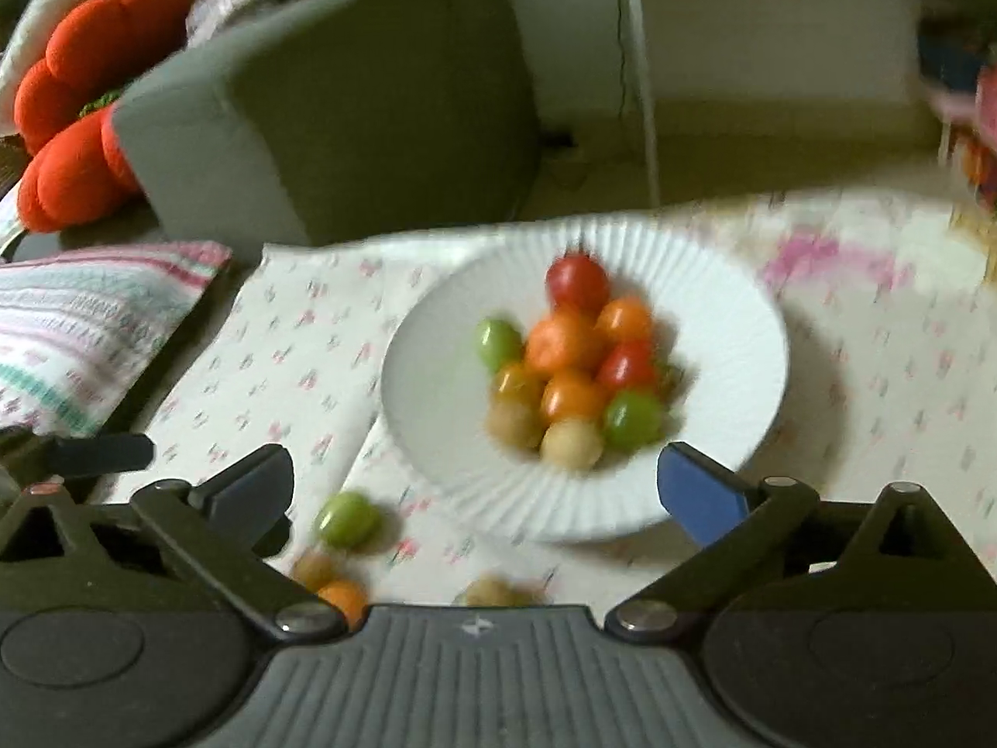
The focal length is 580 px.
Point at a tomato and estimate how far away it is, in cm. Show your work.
Pixel: (576, 282)
Opposite edges: (547, 273), (609, 288)
Apparent size = √((609 - 547)² + (288 - 273)²) = 64 px
Physical size ≈ 3.6 cm
Depth = focal length × physical size / apparent size = 580 × 3.6 / 64 = 32.6 cm
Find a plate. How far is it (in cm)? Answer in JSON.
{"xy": [722, 321], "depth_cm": 29.1}
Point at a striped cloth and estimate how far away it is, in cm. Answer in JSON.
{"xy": [68, 331], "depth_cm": 39.1}
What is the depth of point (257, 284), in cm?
46.4
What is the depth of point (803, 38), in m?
0.964
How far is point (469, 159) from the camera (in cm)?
79.2
